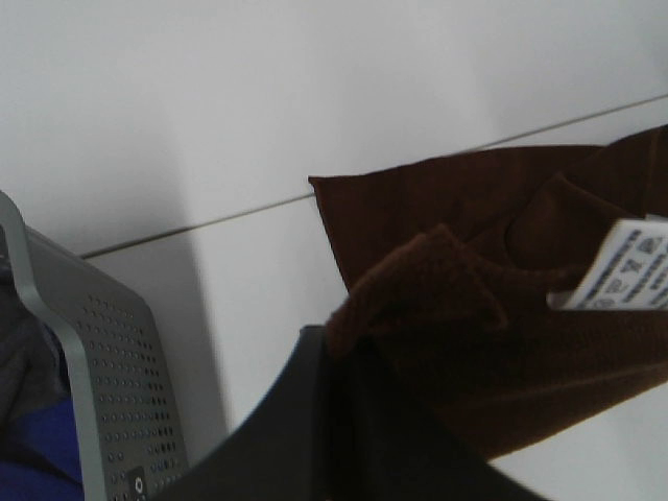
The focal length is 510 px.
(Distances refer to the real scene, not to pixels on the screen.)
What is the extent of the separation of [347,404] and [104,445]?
0.656ft

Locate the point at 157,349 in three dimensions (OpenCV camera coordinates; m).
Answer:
(-0.136, 0.094, 0.402)

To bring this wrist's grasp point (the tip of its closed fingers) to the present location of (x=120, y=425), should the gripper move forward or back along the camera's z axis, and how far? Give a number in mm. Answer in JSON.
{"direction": "forward", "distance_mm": 153}

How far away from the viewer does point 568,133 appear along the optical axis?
0.465m

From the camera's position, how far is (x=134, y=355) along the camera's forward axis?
33.5 cm

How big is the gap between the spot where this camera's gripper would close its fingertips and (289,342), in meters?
0.303

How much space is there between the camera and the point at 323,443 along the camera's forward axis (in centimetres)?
7.5

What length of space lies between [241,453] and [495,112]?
1.516 ft

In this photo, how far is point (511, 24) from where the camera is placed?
512 millimetres

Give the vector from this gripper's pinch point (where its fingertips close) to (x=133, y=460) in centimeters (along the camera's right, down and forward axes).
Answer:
(-10.6, 9.2, 15.6)

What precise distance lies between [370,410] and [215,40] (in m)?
0.515

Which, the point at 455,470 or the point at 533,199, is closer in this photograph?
the point at 455,470

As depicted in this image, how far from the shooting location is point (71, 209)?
18.50 inches

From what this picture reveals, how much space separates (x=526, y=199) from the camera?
445 mm

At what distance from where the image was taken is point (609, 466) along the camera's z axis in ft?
1.213

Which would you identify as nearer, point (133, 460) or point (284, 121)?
point (133, 460)

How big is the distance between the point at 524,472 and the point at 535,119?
296mm

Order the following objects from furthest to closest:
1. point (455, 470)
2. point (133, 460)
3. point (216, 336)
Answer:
1. point (216, 336)
2. point (133, 460)
3. point (455, 470)

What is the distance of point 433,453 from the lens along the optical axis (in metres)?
0.069

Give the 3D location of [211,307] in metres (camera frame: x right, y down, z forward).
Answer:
(-0.101, 0.066, 0.431)

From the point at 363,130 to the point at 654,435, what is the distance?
332mm

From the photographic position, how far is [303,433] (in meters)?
0.075

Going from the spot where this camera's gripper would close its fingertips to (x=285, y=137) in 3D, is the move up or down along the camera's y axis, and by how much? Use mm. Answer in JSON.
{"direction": "up", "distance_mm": 117}

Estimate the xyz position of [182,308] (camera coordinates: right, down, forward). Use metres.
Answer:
(-0.126, 0.068, 0.432)

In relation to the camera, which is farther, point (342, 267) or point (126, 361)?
point (342, 267)

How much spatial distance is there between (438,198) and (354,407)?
1.242ft

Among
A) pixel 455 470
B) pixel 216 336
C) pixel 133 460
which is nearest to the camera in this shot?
pixel 455 470
